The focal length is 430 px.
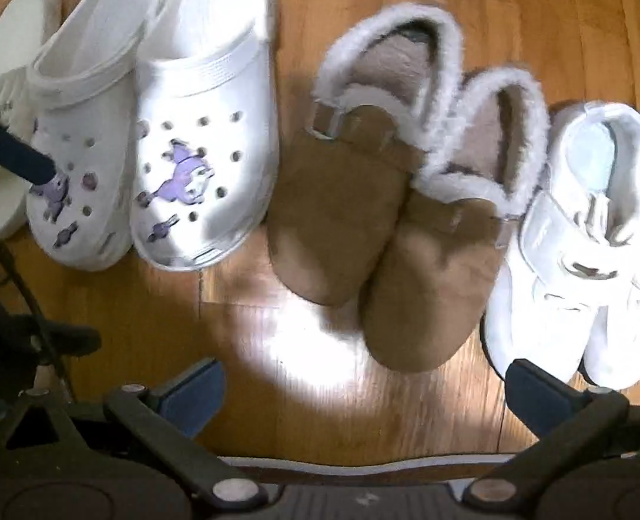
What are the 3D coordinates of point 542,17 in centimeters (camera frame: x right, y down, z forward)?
(21.1, -24.0, 35.0)

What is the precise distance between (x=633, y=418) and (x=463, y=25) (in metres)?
0.38

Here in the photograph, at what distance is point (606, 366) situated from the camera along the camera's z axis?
0.31 metres

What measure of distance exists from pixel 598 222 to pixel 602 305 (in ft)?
0.22

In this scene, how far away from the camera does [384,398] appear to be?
35.3 centimetres

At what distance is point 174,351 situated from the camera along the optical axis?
34.8cm

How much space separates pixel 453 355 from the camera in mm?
331

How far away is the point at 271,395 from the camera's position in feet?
1.15

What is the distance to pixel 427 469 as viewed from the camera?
345 mm

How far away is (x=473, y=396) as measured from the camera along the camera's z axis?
0.35 meters

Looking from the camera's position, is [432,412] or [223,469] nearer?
[223,469]

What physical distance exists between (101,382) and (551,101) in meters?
0.48

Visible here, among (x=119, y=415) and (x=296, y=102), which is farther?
(x=296, y=102)

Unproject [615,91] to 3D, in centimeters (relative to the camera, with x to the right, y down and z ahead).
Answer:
(29.3, -17.1, 35.4)

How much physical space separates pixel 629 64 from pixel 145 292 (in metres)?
0.52

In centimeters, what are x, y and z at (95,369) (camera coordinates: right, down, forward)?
(-19.9, 9.5, 34.9)

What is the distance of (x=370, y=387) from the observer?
352mm

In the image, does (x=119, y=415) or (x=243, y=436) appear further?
(x=243, y=436)

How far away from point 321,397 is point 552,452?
30.1 cm

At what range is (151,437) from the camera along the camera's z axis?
0.07 m

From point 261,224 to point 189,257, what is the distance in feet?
0.20
